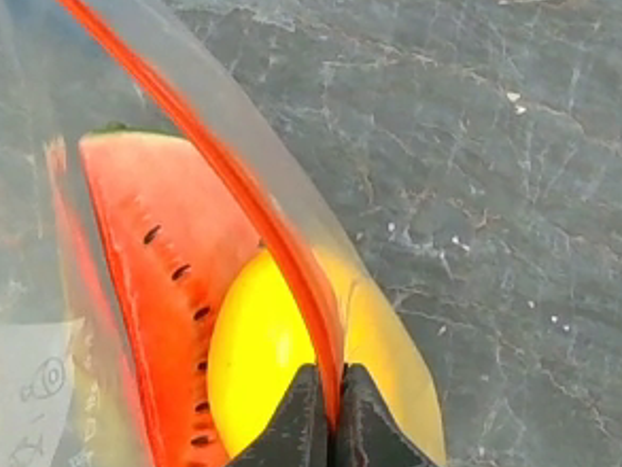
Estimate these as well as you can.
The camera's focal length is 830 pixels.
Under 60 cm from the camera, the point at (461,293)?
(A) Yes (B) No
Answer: (A) Yes
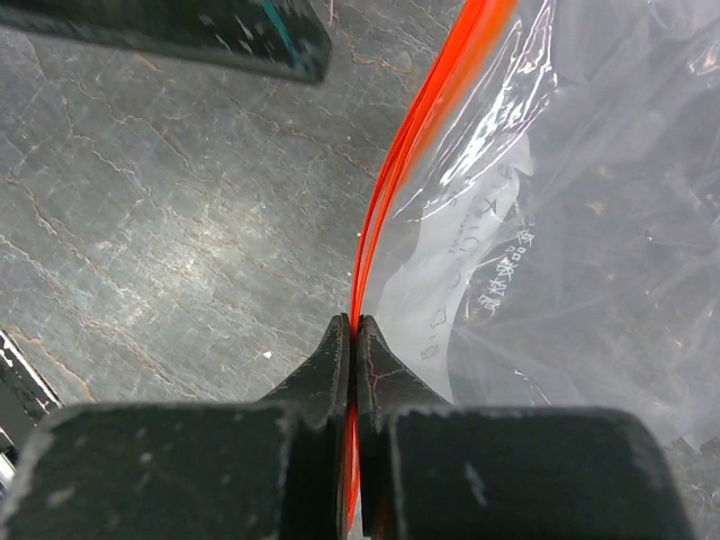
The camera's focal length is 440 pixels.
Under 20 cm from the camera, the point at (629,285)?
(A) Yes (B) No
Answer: (B) No
